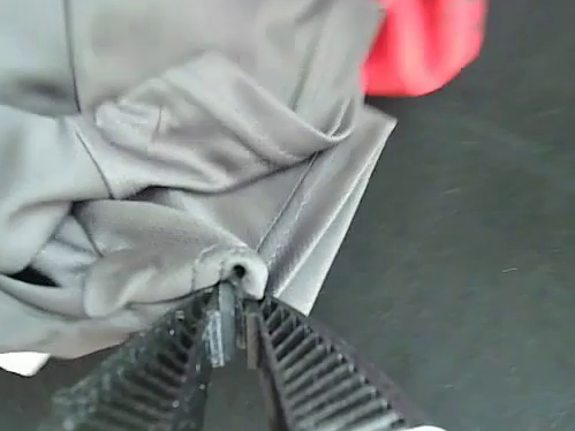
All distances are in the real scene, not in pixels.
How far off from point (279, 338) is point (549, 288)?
0.16 metres

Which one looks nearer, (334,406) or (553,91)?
(334,406)

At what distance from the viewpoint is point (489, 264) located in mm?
225

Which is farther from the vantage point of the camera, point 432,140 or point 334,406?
point 432,140

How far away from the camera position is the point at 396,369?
0.24m

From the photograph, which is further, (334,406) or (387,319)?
(387,319)

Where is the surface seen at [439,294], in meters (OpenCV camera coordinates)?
(0.067, 0.035, 0.230)

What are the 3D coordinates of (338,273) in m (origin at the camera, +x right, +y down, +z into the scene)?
(0.022, 0.026, 0.229)

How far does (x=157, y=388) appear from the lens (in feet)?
0.31

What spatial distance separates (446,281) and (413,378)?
0.05m

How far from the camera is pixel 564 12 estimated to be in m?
0.20

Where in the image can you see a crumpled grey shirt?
(133, 129)

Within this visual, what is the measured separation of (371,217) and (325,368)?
0.13 metres

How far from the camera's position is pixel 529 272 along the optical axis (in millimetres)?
224

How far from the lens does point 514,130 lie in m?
0.21

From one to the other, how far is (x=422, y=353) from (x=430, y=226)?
0.06 metres

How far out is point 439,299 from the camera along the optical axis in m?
0.23

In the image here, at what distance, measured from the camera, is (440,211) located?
0.22 metres
